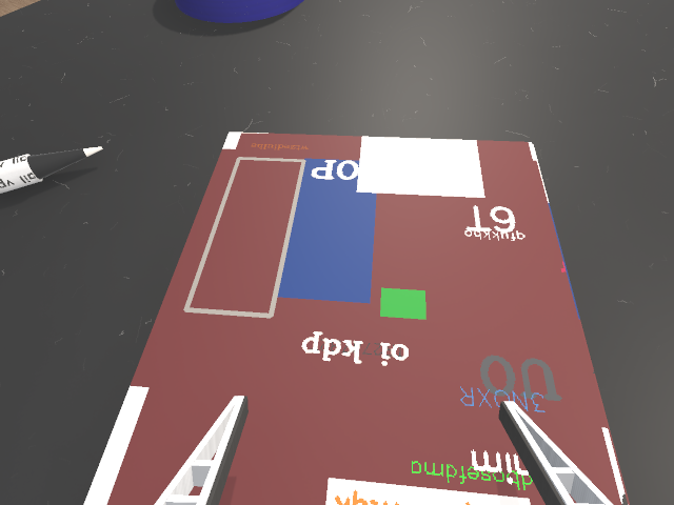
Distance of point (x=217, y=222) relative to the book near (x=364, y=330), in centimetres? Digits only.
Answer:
7.2
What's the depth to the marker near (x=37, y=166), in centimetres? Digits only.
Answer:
21.1
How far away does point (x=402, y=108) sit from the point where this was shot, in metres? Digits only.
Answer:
0.245
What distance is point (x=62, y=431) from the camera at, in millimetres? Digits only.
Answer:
145
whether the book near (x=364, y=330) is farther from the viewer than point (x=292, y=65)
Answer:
No.
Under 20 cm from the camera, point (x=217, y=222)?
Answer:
Yes.
